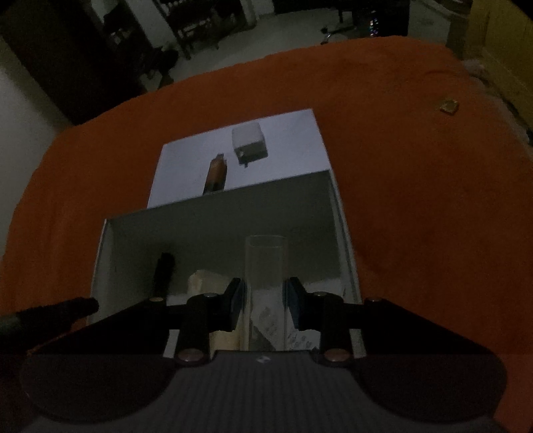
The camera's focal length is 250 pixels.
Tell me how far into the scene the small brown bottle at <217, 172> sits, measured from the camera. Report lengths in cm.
42.6 cm.
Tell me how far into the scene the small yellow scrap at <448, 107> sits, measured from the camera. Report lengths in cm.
43.1 cm.
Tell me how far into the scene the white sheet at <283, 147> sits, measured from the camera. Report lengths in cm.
44.5 cm.
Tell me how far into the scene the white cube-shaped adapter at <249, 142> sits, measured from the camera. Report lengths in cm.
43.2 cm.
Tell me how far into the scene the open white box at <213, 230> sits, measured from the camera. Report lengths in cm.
38.2 cm.
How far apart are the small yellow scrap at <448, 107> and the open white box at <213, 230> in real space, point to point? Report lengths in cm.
60.5 cm.
